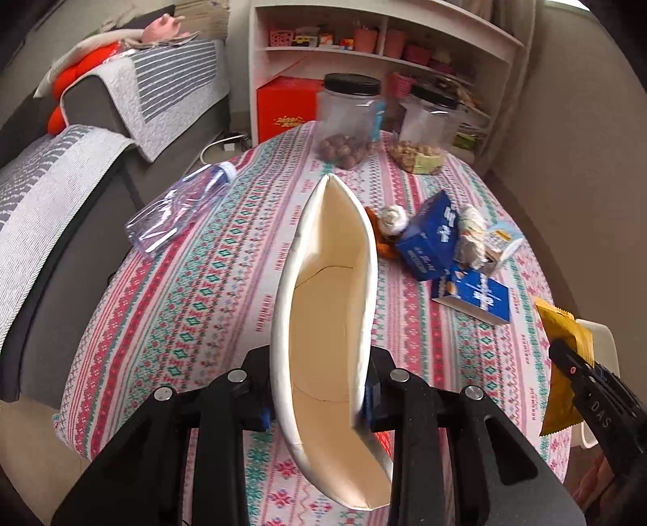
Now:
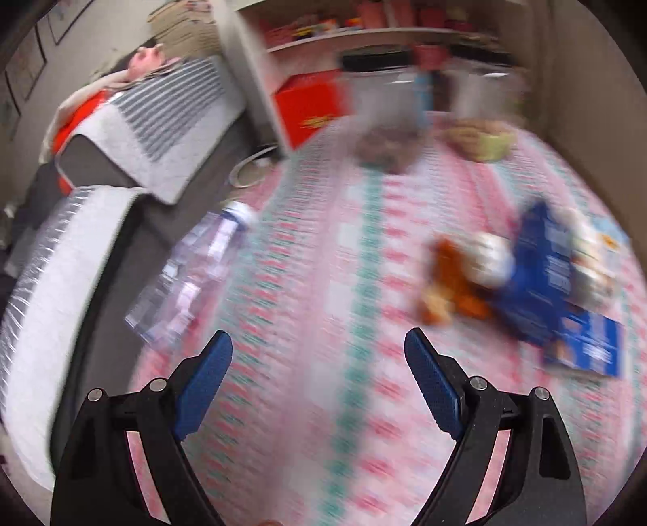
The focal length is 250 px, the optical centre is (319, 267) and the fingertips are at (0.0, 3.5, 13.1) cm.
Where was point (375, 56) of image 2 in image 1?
[350, 83]
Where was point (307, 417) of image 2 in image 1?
[258, 301]
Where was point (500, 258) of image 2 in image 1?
[402, 218]
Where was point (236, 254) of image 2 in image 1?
[218, 200]
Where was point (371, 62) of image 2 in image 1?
[346, 87]
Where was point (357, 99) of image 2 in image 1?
[328, 110]
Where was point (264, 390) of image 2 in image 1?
[226, 282]
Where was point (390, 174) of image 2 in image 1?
[340, 169]
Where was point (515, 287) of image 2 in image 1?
[410, 235]
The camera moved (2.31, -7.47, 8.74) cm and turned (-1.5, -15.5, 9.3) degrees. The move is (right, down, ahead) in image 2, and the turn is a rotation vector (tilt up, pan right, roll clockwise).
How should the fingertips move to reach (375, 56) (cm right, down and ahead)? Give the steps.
Same point in image 1: (350, 83)
Lens distortion: too large to triangulate
Estimated depth ≈ 17.8 cm
Right of the camera ≈ 5.6 cm
Down from the camera ≈ -21.2 cm
Offset = (right, down, depth) - fingertips = (5.6, -21.2, 17.8) - (0.0, 3.5, 13.1) = (5.6, -24.7, 4.7) cm
Between the fingers? no
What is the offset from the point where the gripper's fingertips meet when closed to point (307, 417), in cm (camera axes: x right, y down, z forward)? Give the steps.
Same point in image 1: (258, 301)
Lens distortion: too large to triangulate
Estimated depth ≈ 15.5 cm
Right of the camera ≈ -0.8 cm
Down from the camera ≈ 10.7 cm
Offset = (right, down, depth) - fingertips = (-0.8, 10.7, 15.5) - (0.0, 3.5, 13.1) = (-0.8, 7.2, 2.4) cm
Between the fingers? no
